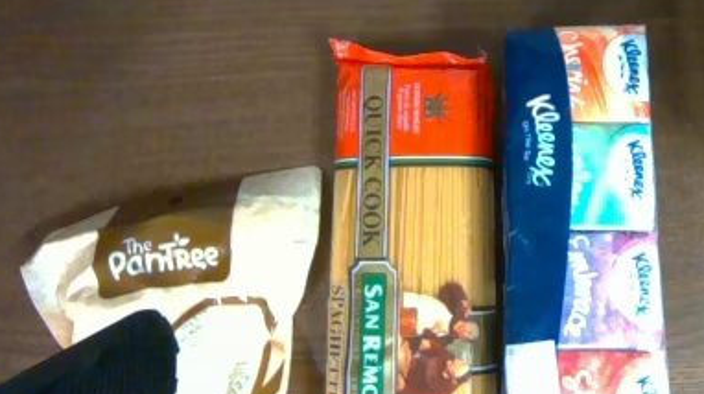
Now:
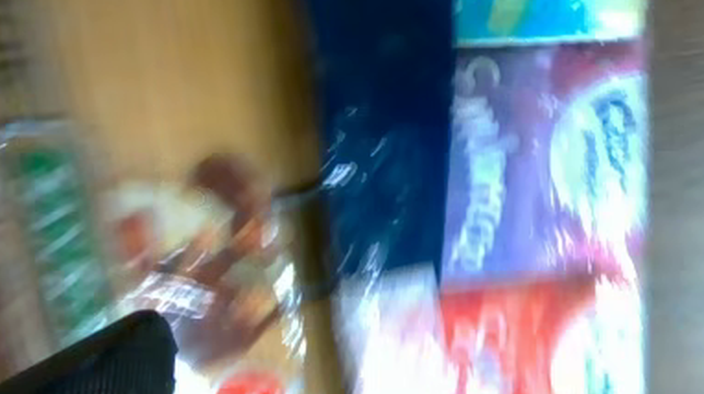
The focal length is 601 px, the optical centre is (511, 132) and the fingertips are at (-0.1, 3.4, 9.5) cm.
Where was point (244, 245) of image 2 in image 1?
[456, 333]
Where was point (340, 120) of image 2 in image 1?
[514, 258]
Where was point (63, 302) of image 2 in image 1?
[364, 357]
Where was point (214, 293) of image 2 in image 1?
[435, 360]
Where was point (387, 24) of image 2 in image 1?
[541, 216]
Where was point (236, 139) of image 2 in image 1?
[459, 277]
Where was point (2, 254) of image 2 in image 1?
[339, 329]
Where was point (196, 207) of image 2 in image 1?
[436, 309]
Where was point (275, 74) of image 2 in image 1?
[480, 248]
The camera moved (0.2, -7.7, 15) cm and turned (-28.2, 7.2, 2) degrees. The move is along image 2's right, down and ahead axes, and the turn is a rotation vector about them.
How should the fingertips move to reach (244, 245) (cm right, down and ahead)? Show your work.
In image 1: (456, 333)
Lens distortion: small
Without the rotation = (456, 333) rotated by (28.2, -7.2, -2) degrees = (383, 33)
Shift in y = 33 - 245 = -212 px
Pixels from centre = 33 - 132 = -99 px
Depth = (focal length · move down - pixels from centre · move ahead) / shift = (601 · (-7.7) - (-99) · 15) / (-212) = (-4627.7 - (-1485)) / (-212) = -3142.7 / (-212) = 14.8 cm
Right of the camera = (x - centre x) · depth / focal length = (244 - 511) · 14.8 / 601 = -6.6 cm
Down from the camera = (y - centre y) · depth / focal length = (245 - 132) · 14.8 / 601 = 2.8 cm
Offset = (right, down, depth) - fingertips = (-6.6, 2.8, 14.8) - (-0.1, 3.4, 9.5) = (-6.5, -0.6, 5.3) cm
Between the fingers? no
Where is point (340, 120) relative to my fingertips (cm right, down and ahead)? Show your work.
In image 1: (514, 258)
Lens distortion: small
Without the rotation = (514, 258) rotated by (28.2, -7.2, -2) degrees = (435, -44)
Shift in y = -44 - 120 = -164 px
Pixels from centre = -44 - 132 = -176 px
Depth = (focal length · move down - pixels from centre · move ahead) / shift = (601 · (-7.7) - (-176) · 15) / (-164) = (-4627.7 - (-2640)) / (-164) = -1987.7 / (-164) = 12.1 cm
Right of the camera = (x - centre x) · depth / focal length = (340 - 511) · 12.1 / 601 = -3.4 cm
Down from the camera = (y - centre y) · depth / focal length = (120 - 132) · 12.1 / 601 = -0.2 cm
Offset = (right, down, depth) - fingertips = (-3.4, -0.2, 12.1) - (-0.1, 3.4, 9.5) = (-3.3, -3.6, 2.6) cm
Between the fingers? no
